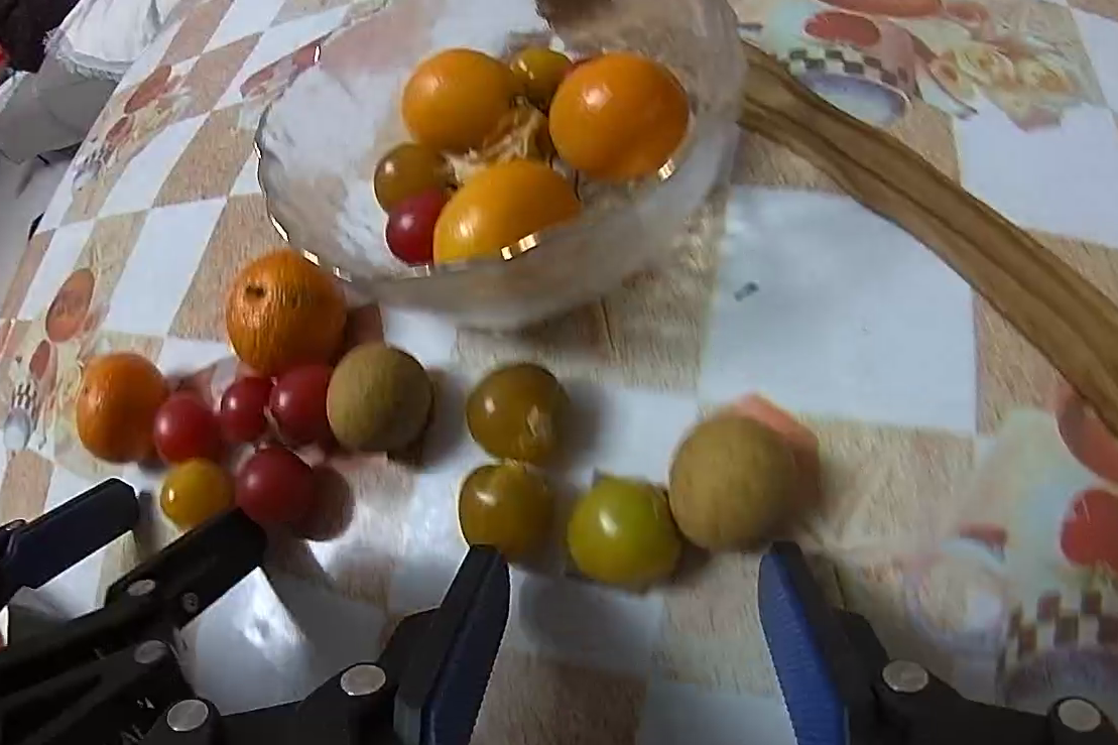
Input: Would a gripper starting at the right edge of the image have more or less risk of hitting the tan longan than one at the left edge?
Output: More.
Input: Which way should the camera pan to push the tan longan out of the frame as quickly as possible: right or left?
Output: Left.
